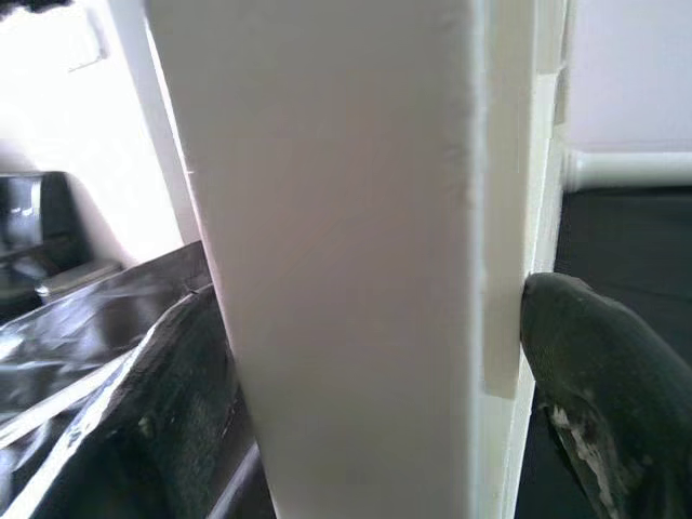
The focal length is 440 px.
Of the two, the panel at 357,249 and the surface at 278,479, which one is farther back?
The surface at 278,479.
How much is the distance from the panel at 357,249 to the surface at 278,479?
Around 5.2 cm.
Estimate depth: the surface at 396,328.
Around 7.1 cm.
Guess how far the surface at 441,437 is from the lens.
Around 7.8 cm.
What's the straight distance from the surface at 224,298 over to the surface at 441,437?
Around 4.5 cm.
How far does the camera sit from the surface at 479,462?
Around 8.2 cm.
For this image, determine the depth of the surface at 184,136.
Around 6.5 cm.
